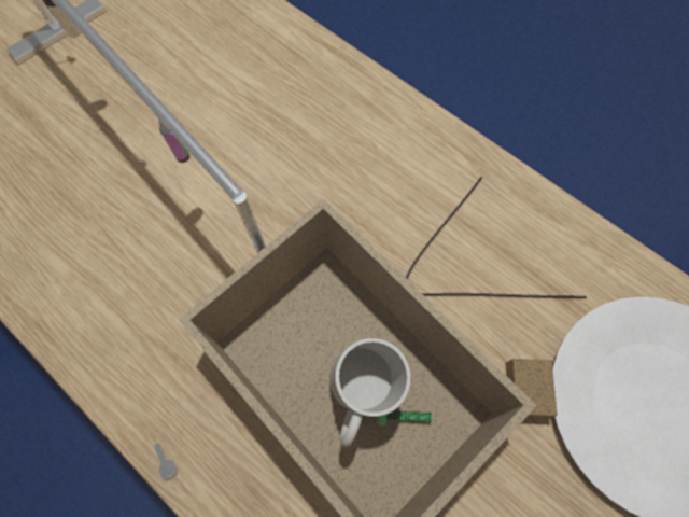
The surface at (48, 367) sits 61.9 cm from the camera.
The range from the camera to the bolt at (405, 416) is 58.1 cm.
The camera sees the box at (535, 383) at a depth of 57.8 cm.
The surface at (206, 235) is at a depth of 68.0 cm.
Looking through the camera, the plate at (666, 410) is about 59.5 cm away.
